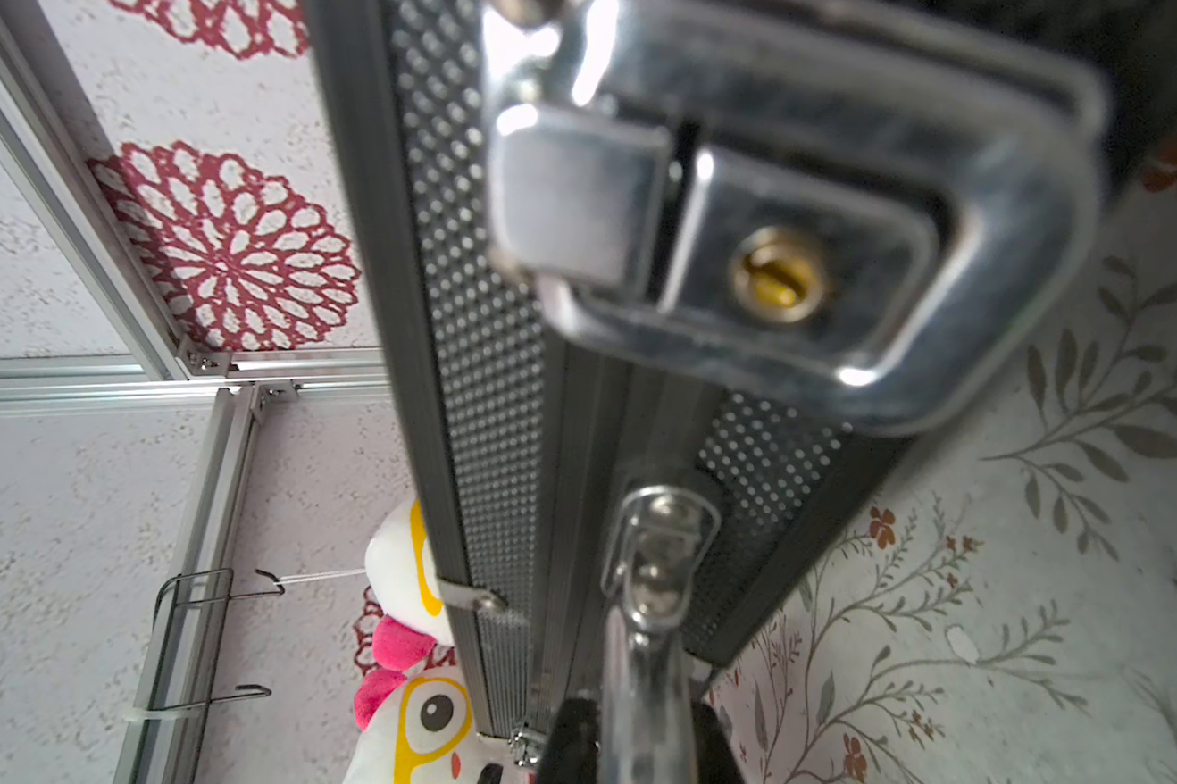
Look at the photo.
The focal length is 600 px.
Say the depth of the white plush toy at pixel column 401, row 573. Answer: around 41.8 cm
